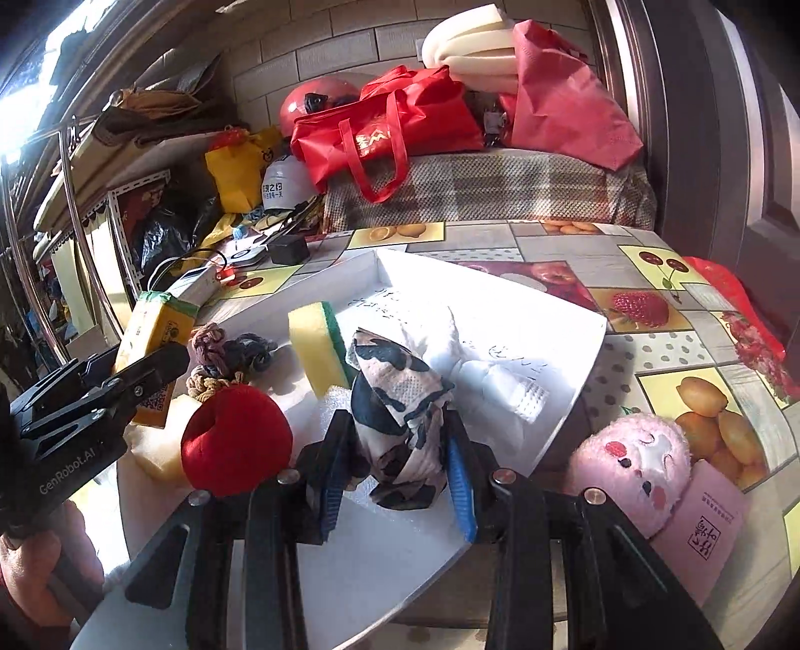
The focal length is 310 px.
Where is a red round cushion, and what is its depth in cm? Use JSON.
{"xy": [235, 440], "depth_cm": 12.3}
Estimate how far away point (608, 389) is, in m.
0.18
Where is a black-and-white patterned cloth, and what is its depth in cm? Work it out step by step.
Position in the image: (400, 400)
Edge pixels: (353, 420), (443, 416)
Size in the image = √((443 - 353)² + (420 - 416)²) = 90 px
Actual size ≈ 3.2 cm
Depth = focal length × actual size / size in the image = 310 × 3.2 / 90 = 11.0 cm
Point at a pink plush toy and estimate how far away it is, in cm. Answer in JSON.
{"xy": [630, 465], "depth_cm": 9.5}
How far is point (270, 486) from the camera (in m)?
0.07
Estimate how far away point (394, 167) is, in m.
0.56
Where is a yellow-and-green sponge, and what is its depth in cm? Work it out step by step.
Position in the image: (318, 345)
Edge pixels: (298, 357), (343, 341)
Size in the image = √((343 - 298)² + (357 - 341)²) = 48 px
Actual size ≈ 2.9 cm
Depth = focal length × actual size / size in the image = 310 × 2.9 / 48 = 18.7 cm
